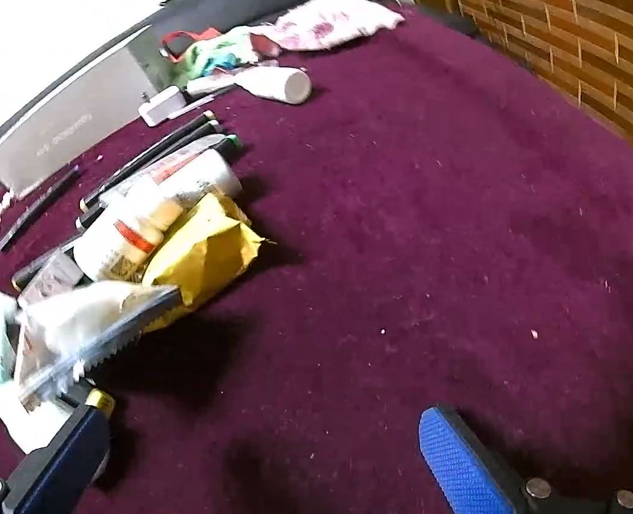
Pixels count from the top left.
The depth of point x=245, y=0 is 113.5 centimeters.
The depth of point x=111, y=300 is 11.8 centimeters.
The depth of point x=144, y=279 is 14.9 centimeters.
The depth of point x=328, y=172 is 21.2 centimeters.
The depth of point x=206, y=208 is 16.1 centimeters.
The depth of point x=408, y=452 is 10.4 centimeters.
